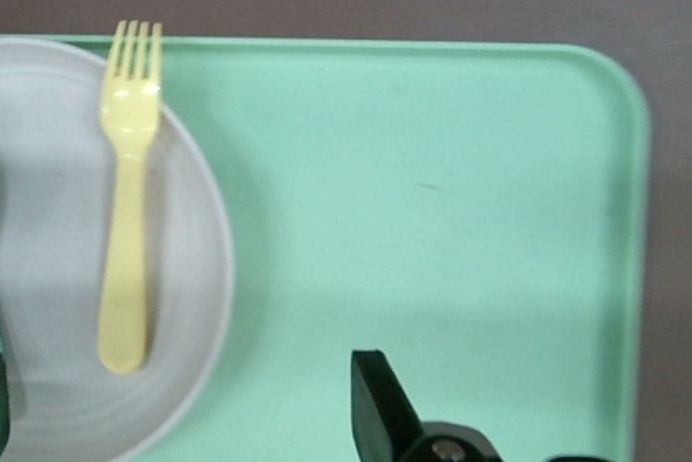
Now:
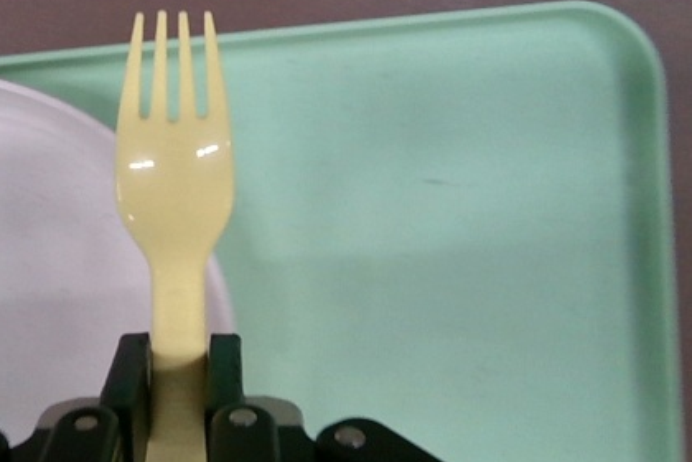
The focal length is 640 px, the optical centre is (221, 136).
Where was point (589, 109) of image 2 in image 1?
[577, 143]
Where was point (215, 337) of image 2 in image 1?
on the gripper
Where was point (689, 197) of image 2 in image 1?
[667, 237]
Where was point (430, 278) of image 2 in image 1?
[414, 268]
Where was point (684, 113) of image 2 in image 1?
[671, 159]
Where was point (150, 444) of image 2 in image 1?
moved
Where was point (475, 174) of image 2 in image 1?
[465, 185]
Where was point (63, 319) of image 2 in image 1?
[106, 249]
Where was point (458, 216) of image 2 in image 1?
[445, 219]
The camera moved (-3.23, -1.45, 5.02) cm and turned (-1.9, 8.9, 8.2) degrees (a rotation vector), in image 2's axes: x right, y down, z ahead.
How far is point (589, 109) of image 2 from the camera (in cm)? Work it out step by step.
In image 1: (577, 143)
Lens distortion: small
Corrected for the turn = (577, 143) rotated by (1.9, -8.9, -8.2) degrees = (453, 81)
Parallax in x = 453 − 589 = -136 px
Pixels from centre = 453 − 221 = 232 px
Depth = (focal length × move right − pixels from centre × move ahead) ÷ parallax = (640 × (-3.23) − 232 × 5.02) ÷ (-136) = (-2067.2 − 1164.64) ÷ (-136) = -3231.84 ÷ (-136) = 23.8 cm
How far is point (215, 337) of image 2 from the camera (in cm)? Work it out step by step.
In image 1: it moves with the camera, so can't triangulate
Depth ≈ 15.2 cm
